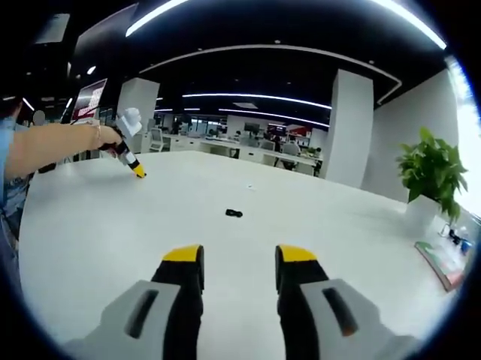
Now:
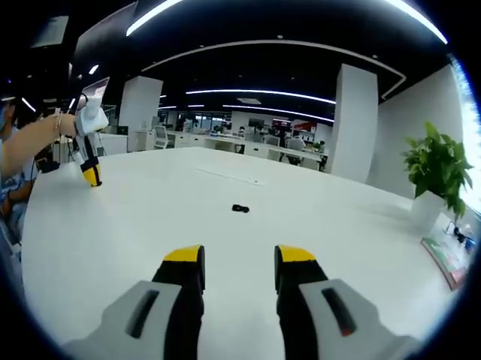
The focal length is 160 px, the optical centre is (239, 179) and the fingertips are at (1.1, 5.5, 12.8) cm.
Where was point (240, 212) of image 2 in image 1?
[234, 216]
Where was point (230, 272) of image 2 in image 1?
[226, 274]
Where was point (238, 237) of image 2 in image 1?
[232, 240]
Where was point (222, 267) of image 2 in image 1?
[217, 268]
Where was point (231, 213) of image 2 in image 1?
[224, 217]
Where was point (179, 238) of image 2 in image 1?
[175, 240]
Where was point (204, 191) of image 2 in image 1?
[200, 195]
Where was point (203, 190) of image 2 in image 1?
[198, 195]
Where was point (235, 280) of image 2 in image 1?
[231, 282]
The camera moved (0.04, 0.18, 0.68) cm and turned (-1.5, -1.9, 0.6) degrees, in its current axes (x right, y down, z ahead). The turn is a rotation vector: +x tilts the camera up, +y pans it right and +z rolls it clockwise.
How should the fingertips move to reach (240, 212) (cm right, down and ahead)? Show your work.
In image 1: (234, 216)
Lens distortion: small
Corrected for the turn = (234, 216) rotated by (1.5, 1.9, -0.6) degrees = (240, 212)
Shift in x = 240 - 240 = 0 px, too small to triangulate
Estimated depth ≈ 29.8 cm
Right of the camera = (x - centre x) · depth / focal length = (240 - 239) · 29.8 / 160 = 0.2 cm
Down from the camera = (y - centre y) · depth / focal length = (212 - 179) · 29.8 / 160 = 6.1 cm
Offset = (right, down, depth) - fingertips = (0.2, 6.1, 29.8) - (1.1, 5.5, 12.8) = (-0.9, 0.6, 17.0) cm
Between the fingers? no
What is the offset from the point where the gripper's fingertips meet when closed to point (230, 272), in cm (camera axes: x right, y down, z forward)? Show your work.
In image 1: (226, 274)
Lens distortion: too large to triangulate
Estimated depth ≈ 15.5 cm
Right of the camera ≈ -1.0 cm
Down from the camera ≈ 10.3 cm
Offset = (right, down, depth) - fingertips = (-1.0, 10.3, 15.5) - (1.1, 5.5, 12.8) = (-2.1, 4.8, 2.7) cm
Between the fingers? no
